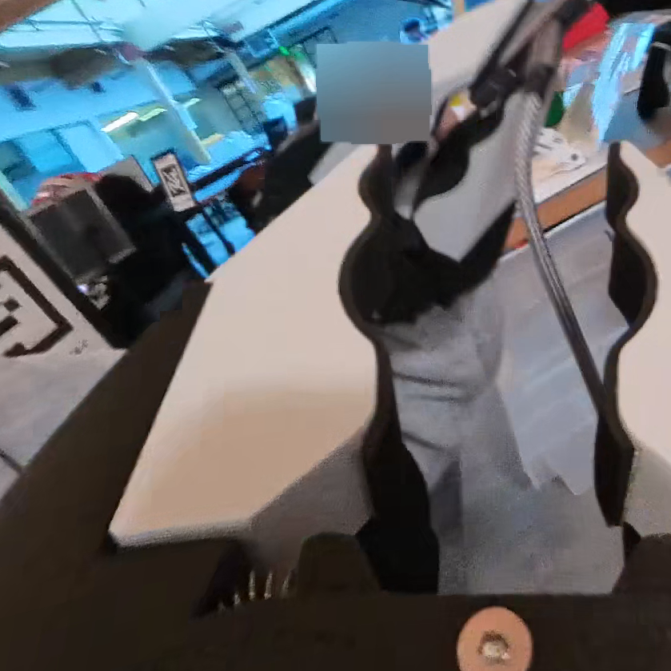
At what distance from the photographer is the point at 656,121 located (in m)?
0.796

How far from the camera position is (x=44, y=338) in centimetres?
115.1

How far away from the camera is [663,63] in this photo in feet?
2.647

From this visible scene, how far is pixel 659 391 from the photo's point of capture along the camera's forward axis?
0.072 metres

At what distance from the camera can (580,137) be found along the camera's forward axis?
886 mm

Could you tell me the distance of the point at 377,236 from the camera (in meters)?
0.106

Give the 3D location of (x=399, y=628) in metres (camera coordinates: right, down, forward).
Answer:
(0.006, 0.022, 0.058)

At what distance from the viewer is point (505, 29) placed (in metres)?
0.164

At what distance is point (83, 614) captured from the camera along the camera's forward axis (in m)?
0.070

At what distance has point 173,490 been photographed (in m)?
0.077
